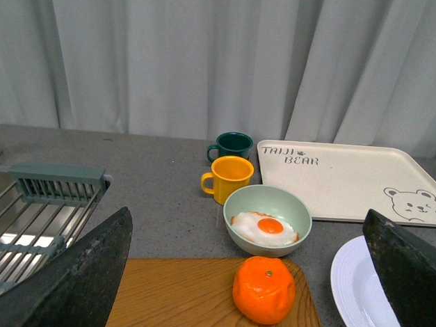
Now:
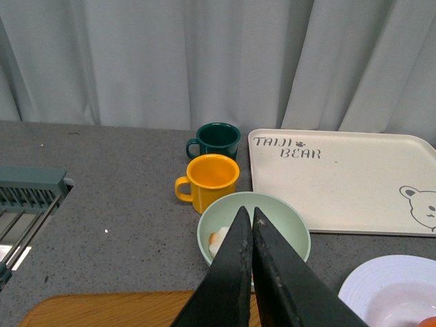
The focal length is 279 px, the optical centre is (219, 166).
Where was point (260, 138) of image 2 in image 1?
[267, 148]
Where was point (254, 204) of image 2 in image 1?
[265, 194]
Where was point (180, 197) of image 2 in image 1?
[204, 190]
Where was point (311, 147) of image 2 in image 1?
[310, 155]
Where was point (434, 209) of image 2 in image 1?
[411, 205]
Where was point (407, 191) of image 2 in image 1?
[390, 191]
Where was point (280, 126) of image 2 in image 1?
[284, 138]
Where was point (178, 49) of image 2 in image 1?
[201, 71]
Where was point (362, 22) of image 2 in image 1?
[351, 54]
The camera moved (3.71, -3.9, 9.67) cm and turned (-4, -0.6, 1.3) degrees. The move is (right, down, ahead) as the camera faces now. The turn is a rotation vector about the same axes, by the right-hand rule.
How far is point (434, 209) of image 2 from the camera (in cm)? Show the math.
In image 1: (411, 205)
Lens distortion: small
With the camera's turn undone = (411, 205) rotated by (4, 0.6, -1.3) degrees = (415, 181)
Shift in y = 181 − 209 = -28 px
Pixels from centre = 181 − 166 = 15 px
Depth = (focal length × move down − pixels from centre × move ahead) ÷ shift = (279 × (-3.9) − 15 × 9.67) ÷ (-28) = (-1088.1 − 145.05) ÷ (-28) = -1233.15 ÷ (-28) = 44.0 cm
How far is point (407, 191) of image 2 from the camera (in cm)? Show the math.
In image 1: (390, 191)
Lens distortion: small
With the camera's turn undone = (390, 191) rotated by (4, 0.6, -1.3) degrees = (394, 168)
Shift in y = 168 − 191 = -23 px
Pixels from centre = 168 − 166 = 2 px
Depth = (focal length × move down − pixels from centre × move ahead) ÷ shift = (279 × (-3.9) − 2 × 9.67) ÷ (-23) = (-1088.1 − 19.34) ÷ (-23) = -1107.44 ÷ (-23) = 48.1 cm
